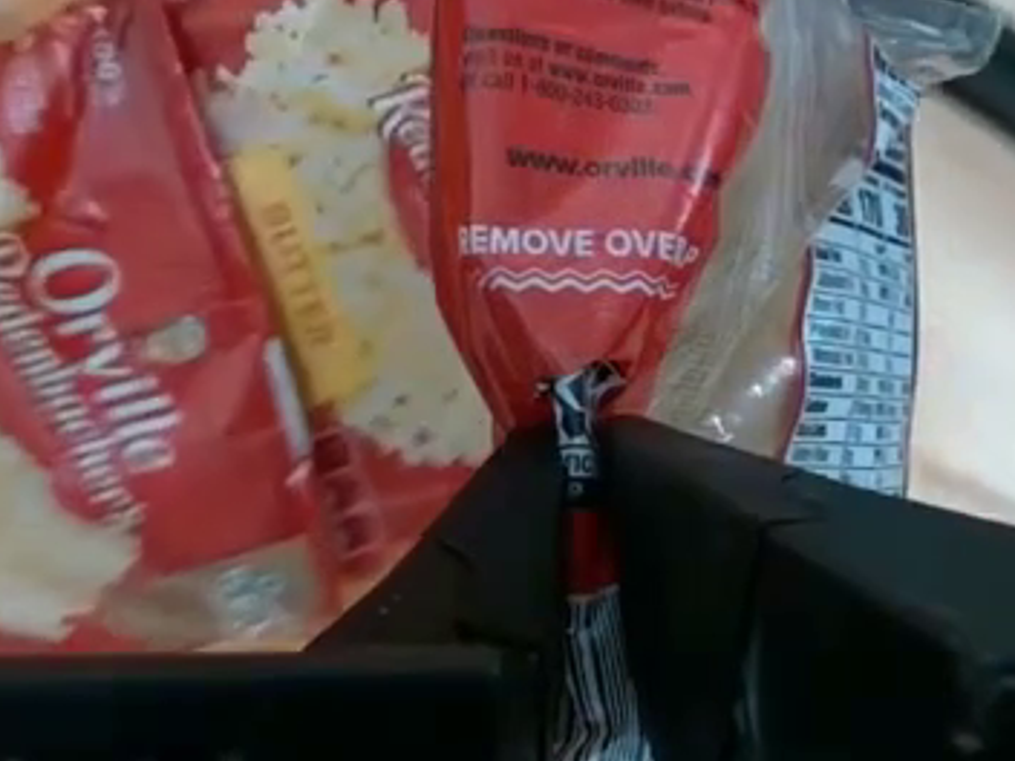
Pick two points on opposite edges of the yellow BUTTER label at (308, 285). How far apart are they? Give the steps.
Real span ~ 6.1 cm
Edges: (262, 148), (346, 397)
Apparent span = sqrt((346 - 262)**2 + (397 - 148)**2) = 263 px
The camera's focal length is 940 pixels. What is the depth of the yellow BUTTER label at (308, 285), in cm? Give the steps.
Depth = focal length * real span / apparent span = 940 * 6.1 / 263 = 21.8 cm
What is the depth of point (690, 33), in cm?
11.7
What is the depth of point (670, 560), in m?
0.068
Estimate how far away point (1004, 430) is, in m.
0.321
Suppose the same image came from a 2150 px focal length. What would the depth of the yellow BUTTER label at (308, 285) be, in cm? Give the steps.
Depth = focal length * real span / apparent span = 2150 * 6.1 / 263 = 49.9 cm
